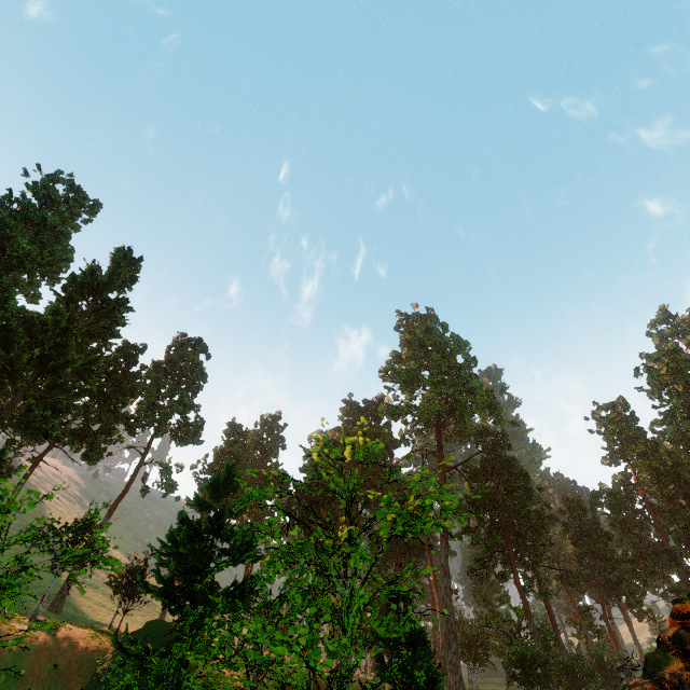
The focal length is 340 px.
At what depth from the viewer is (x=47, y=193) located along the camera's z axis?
1590 inches

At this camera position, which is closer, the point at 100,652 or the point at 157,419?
the point at 100,652

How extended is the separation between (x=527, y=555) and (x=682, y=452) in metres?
29.7

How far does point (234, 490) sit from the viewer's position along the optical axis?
24766 millimetres

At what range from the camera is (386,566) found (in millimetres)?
47219

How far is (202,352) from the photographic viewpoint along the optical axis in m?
48.0

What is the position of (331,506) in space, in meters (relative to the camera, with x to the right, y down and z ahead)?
(-1.60, 19.15, 41.00)

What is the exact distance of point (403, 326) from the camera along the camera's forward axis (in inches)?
2457

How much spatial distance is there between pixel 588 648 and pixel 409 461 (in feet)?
136

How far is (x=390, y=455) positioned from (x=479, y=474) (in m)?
12.9

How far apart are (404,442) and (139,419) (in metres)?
32.2

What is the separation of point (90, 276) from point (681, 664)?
45.6 meters

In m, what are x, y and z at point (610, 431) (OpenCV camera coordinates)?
(41.21, 13.46, 53.50)

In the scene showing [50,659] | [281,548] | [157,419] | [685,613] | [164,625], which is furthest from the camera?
[157,419]

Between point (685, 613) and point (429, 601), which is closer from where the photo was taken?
point (685, 613)

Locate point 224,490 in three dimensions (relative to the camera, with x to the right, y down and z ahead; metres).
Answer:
(-8.31, 10.03, 23.86)

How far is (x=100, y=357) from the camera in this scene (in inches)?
1260

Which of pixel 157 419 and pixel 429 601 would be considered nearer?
pixel 157 419

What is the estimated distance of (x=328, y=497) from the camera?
4041cm

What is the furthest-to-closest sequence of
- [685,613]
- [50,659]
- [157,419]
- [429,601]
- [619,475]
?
[429,601] → [619,475] → [157,419] → [50,659] → [685,613]

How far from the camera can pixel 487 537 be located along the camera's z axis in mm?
46375

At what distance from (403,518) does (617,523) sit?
57902mm

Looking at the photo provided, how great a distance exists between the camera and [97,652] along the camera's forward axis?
832 inches
